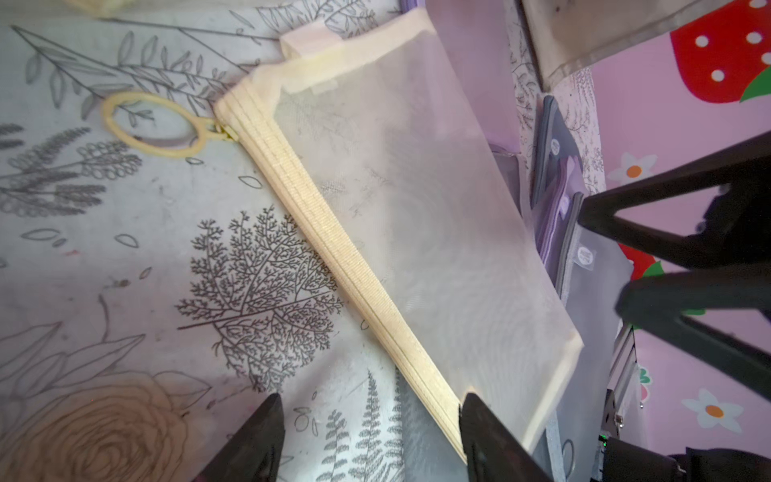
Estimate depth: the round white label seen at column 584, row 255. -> about 25.0 centimetres
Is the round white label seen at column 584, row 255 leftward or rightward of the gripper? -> right
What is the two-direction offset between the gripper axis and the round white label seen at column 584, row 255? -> right: 19.4 centimetres and down: 2.9 centimetres
